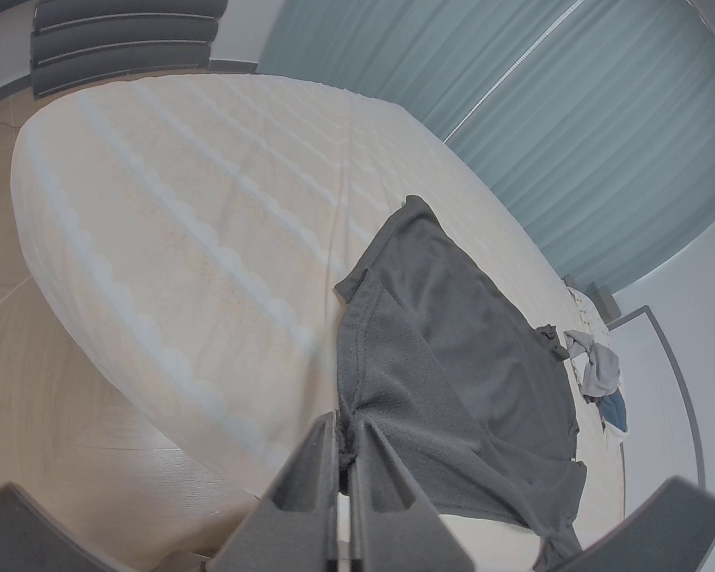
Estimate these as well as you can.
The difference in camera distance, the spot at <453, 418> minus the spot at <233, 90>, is -11.3 cm.
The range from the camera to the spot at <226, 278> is 15.6 cm.
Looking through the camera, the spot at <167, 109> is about 20.2 cm away.
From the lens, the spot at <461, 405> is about 20.1 cm away.
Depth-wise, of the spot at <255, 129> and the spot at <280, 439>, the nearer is the spot at <280, 439>.
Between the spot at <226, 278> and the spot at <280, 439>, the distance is 11.5 cm.
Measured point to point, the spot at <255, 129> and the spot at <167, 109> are 12.0 cm apart.
